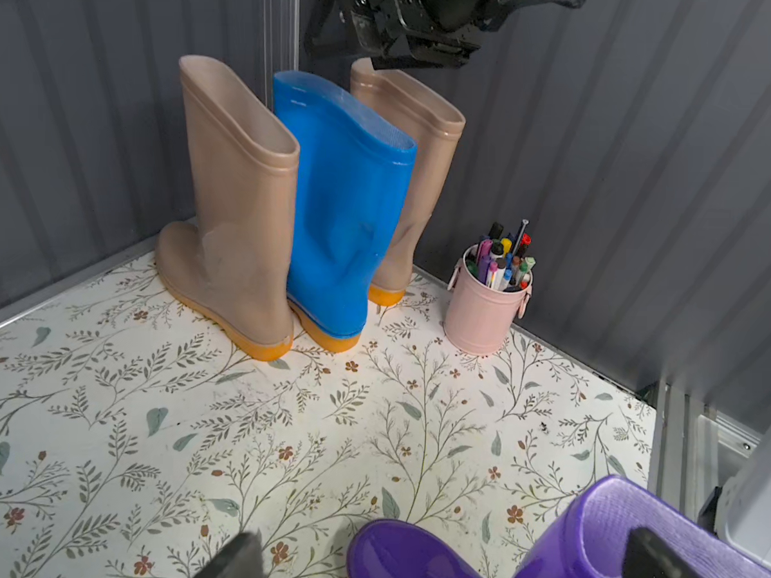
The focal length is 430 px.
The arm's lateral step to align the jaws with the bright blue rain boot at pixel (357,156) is 7.7 cm to the left.
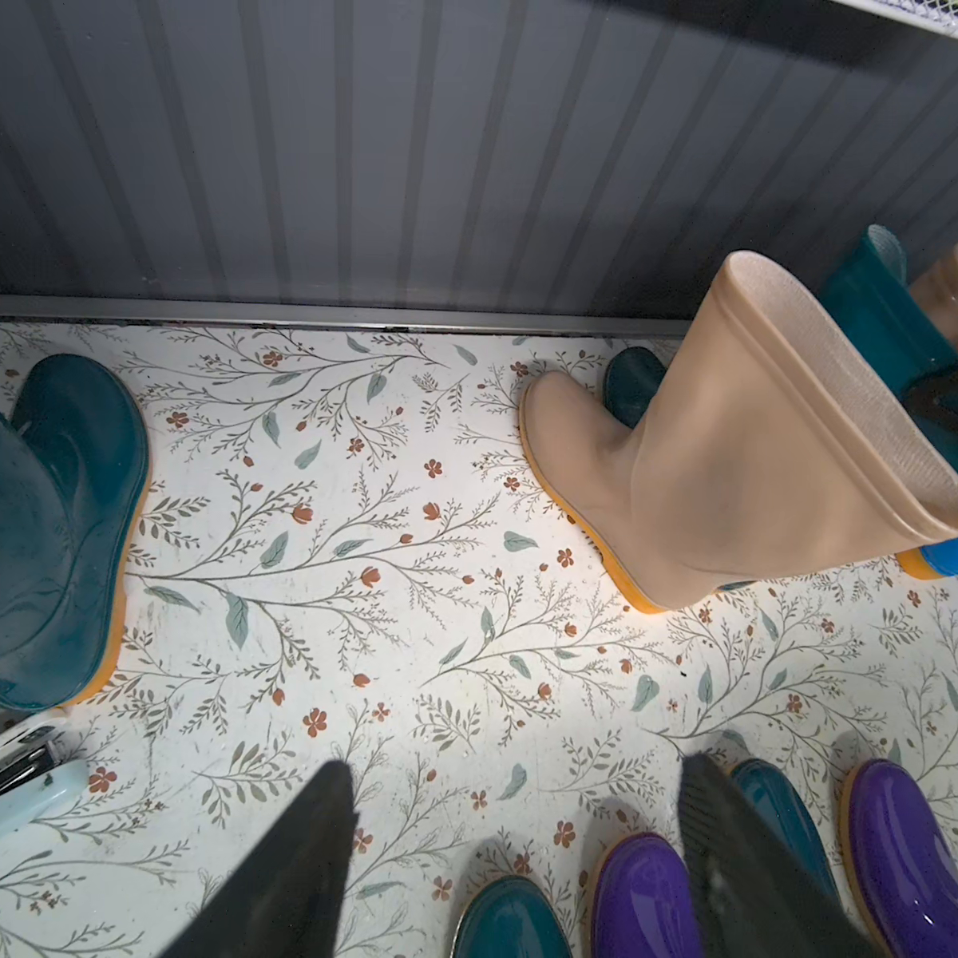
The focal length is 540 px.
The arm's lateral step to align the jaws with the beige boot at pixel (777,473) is 15.1 cm to the right.
